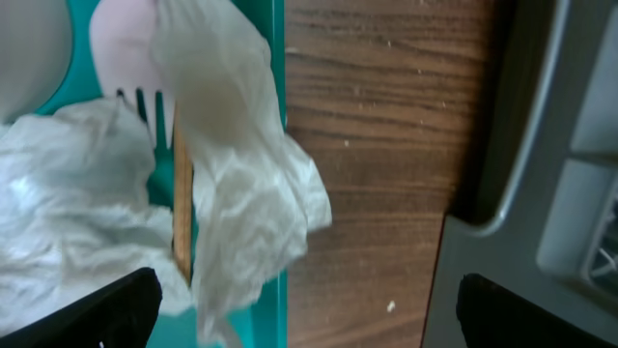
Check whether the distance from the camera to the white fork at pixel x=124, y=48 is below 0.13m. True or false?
True.
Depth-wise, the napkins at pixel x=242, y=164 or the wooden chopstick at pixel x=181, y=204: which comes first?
The napkins.
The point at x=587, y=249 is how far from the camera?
0.120m.
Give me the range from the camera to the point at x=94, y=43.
0.103m.
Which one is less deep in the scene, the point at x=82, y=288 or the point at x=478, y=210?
The point at x=82, y=288.
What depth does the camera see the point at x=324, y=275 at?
0.175m.
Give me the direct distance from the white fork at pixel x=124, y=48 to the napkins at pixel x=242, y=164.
0.055m.
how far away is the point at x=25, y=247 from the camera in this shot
0.112m.
